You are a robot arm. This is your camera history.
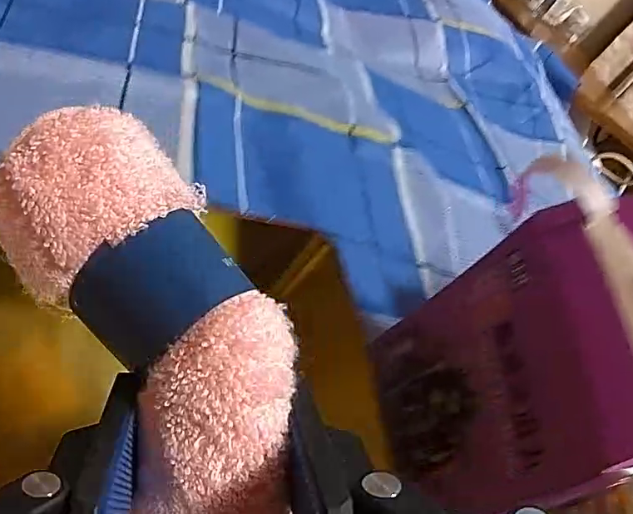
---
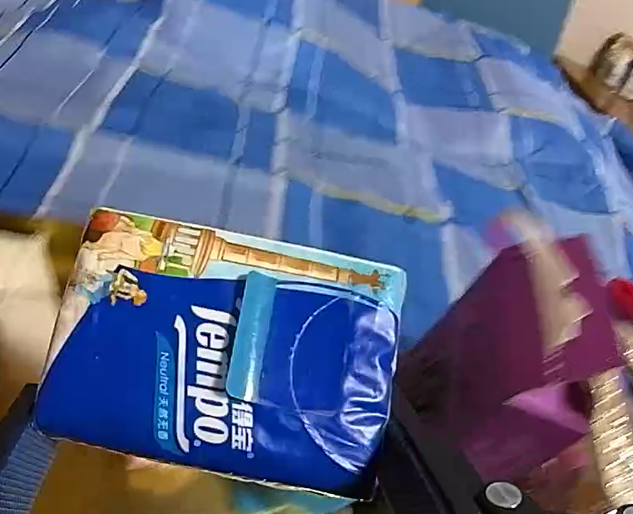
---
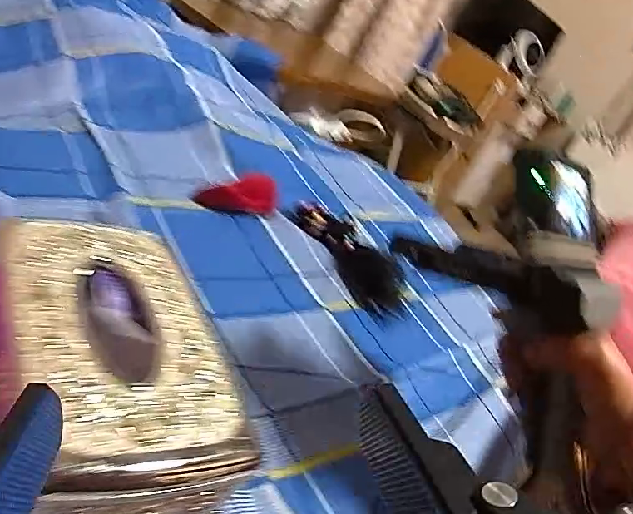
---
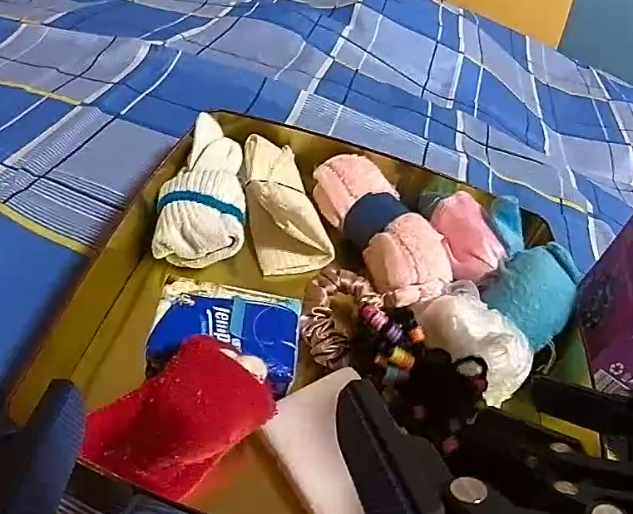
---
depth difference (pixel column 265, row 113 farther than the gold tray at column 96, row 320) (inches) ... 8.7
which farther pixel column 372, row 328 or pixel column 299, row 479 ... pixel column 372, row 328
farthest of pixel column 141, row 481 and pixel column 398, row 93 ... pixel column 398, row 93
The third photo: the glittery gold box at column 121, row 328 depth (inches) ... 9.1
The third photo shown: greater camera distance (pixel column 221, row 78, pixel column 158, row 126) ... pixel column 221, row 78
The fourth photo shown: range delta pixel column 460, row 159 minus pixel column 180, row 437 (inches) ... 12.5
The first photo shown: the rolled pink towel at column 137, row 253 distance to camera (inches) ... 4.3
